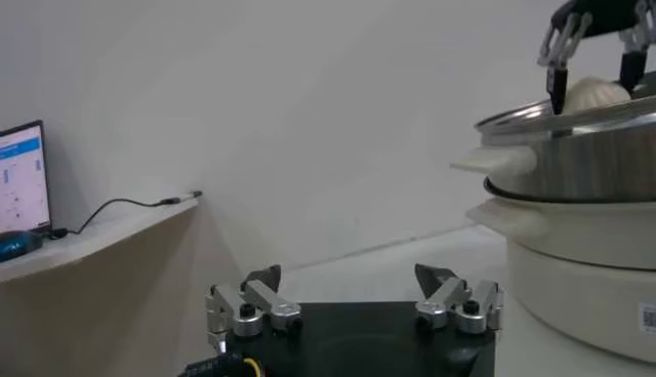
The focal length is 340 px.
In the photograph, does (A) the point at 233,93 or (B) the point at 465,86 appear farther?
(A) the point at 233,93

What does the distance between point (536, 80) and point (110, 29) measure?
861 mm

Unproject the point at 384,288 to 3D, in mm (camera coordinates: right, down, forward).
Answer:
(86, 154, 538)

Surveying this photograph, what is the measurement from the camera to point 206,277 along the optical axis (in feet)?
2.551

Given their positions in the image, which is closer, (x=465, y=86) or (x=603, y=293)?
(x=603, y=293)

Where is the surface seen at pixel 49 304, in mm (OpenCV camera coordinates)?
(-709, 284, 839)

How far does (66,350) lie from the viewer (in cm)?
85.7

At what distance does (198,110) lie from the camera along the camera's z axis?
70.8 cm

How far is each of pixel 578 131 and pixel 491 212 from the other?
0.382ft

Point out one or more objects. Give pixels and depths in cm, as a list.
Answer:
- pot [574, 257]: 29.3 cm

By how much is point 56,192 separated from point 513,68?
1025 millimetres

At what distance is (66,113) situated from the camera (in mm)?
742

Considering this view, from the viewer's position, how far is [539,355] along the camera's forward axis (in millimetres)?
318

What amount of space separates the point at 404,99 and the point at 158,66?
513mm

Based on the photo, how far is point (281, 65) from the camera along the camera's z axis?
672 mm

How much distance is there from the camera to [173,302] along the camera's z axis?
79.8cm

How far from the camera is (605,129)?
24.7 centimetres

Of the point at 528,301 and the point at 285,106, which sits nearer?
the point at 528,301
